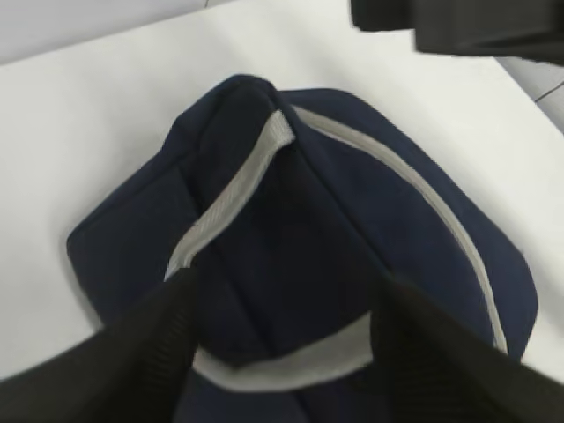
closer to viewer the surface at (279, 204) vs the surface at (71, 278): The surface at (279, 204).
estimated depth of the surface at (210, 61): 47.6 centimetres.
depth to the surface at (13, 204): 33.6 centimetres.
